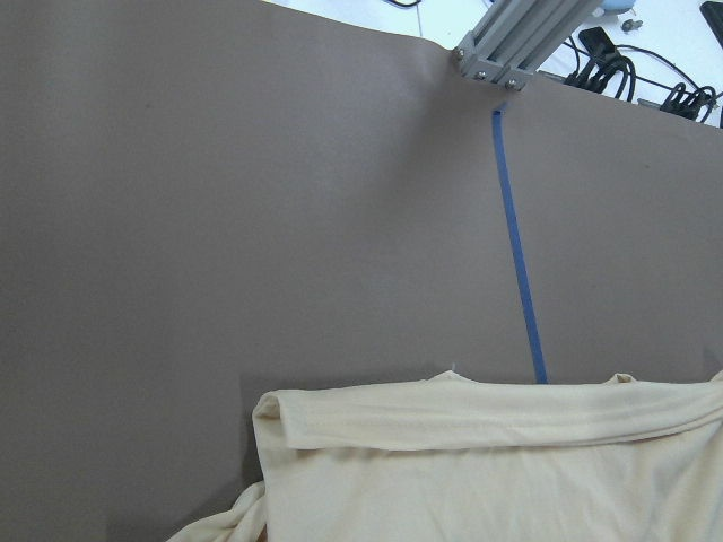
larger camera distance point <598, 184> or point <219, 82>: point <598, 184>
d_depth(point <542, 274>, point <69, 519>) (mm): 173
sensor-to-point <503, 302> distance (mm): 393
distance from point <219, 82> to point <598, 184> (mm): 344
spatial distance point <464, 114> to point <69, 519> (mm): 394
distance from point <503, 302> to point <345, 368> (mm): 139
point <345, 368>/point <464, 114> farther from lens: point <464, 114>
